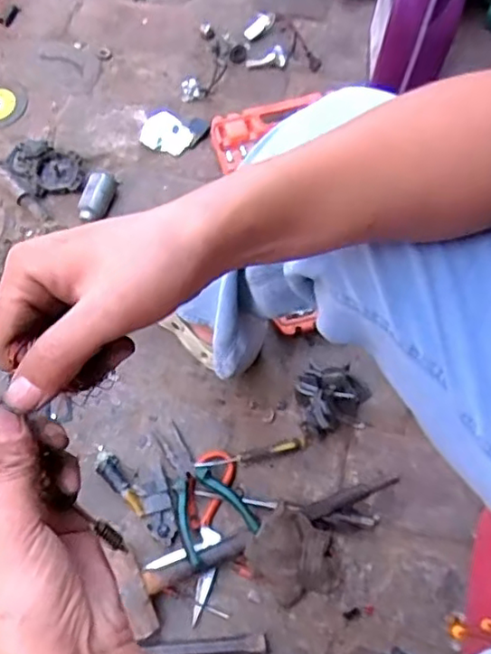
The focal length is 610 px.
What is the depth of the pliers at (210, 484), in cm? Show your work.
Opposite edges: (158, 440), (209, 568)
Real size across the view: about 17.2 cm
Size in the image = sqrt((209 - 158)^2 + (568 - 440)^2) = 138 px
Depth = focal length * real size / size in the image = 610 * 17.2 / 138 = 76.0 cm
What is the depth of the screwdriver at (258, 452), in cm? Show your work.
Opposite edges: (196, 467), (305, 441)
Real size across the view: about 14.3 cm
Size in the image = sqrt((305 - 196)^2 + (467 - 441)^2) = 112 px
Depth = focal length * real size / size in the image = 610 * 14.3 / 112 = 77.9 cm
